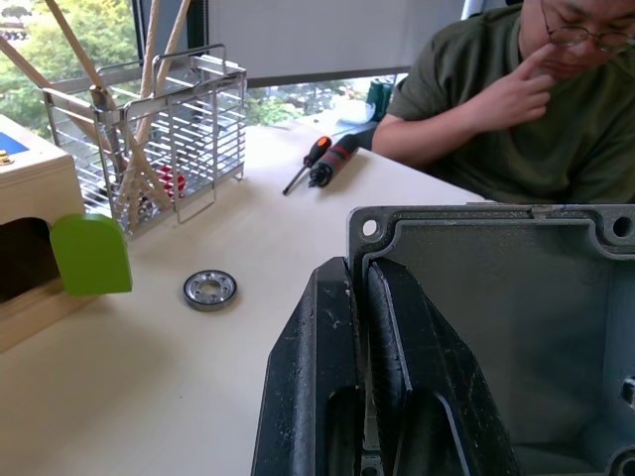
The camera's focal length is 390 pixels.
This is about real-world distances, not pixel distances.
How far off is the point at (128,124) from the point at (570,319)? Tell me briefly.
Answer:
32.5 centimeters or so.
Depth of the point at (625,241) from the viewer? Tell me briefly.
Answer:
Maybe 9.4 centimeters.
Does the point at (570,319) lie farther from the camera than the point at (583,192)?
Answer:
No.
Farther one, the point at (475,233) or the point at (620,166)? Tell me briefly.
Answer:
The point at (620,166) is more distant.
